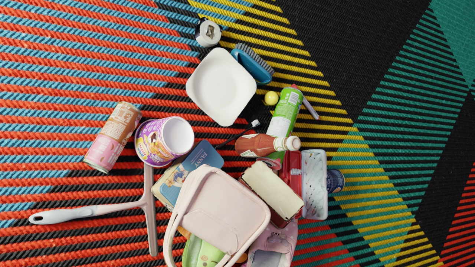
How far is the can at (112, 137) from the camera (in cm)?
71.0
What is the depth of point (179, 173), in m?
0.767
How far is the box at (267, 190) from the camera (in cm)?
87.2
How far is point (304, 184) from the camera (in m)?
0.919
